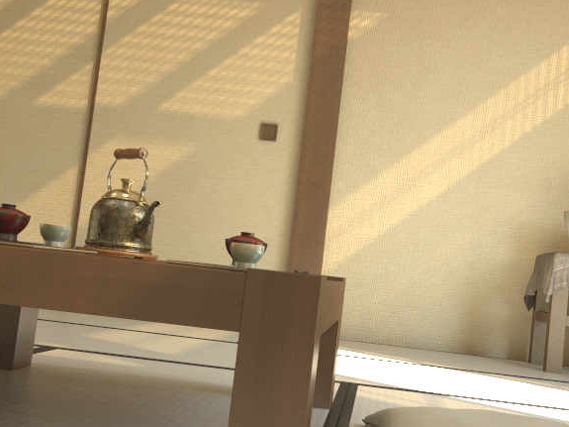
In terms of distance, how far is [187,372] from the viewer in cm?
280

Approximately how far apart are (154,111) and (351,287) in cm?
156

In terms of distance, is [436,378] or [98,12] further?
[98,12]

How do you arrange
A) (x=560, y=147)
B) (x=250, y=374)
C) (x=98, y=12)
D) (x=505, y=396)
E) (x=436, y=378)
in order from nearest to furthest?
(x=250, y=374) < (x=505, y=396) < (x=436, y=378) < (x=560, y=147) < (x=98, y=12)

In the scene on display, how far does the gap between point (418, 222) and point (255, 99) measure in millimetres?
1196

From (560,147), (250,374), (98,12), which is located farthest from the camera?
(98,12)

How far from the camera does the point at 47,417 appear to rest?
183 centimetres

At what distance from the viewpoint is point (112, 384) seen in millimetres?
2369

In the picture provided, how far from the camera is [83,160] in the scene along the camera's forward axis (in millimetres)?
5273

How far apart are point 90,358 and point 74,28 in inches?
119

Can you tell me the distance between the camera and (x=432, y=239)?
16.4ft

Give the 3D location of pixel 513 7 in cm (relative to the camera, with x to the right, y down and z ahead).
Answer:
(134, -121, 506)

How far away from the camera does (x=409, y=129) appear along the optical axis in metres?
5.07

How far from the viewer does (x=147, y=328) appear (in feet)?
14.0

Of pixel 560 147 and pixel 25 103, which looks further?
pixel 25 103

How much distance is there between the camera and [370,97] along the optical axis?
511 centimetres

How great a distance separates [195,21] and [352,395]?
3.20 m

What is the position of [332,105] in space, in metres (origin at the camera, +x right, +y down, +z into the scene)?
(0.28, -0.62, 5.05)

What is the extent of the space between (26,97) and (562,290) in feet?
10.8

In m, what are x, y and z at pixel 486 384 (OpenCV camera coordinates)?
(0.78, 0.66, 3.37)

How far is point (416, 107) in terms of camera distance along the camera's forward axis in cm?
507

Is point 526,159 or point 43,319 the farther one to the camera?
point 526,159

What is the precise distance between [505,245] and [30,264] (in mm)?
3807
